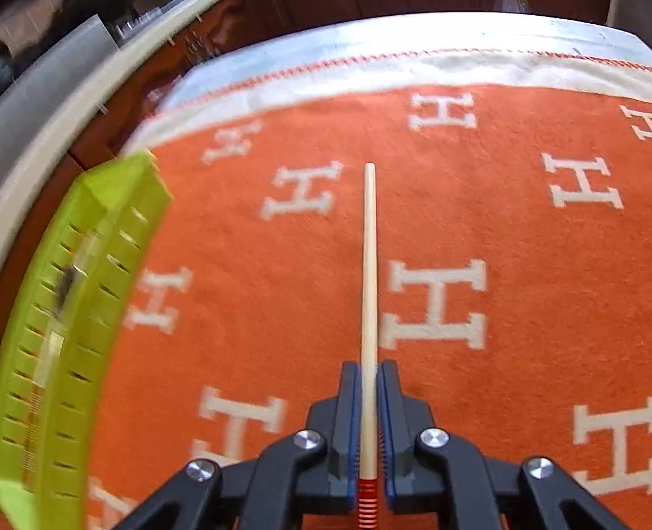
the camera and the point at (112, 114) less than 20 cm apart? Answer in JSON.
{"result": false}
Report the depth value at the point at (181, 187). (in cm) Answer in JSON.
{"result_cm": 27}
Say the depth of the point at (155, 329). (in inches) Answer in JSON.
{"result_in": 8}
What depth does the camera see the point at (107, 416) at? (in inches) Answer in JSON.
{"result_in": 7}
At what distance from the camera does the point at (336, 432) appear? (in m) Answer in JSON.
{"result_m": 0.08}
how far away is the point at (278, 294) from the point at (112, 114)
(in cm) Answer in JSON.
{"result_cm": 48}
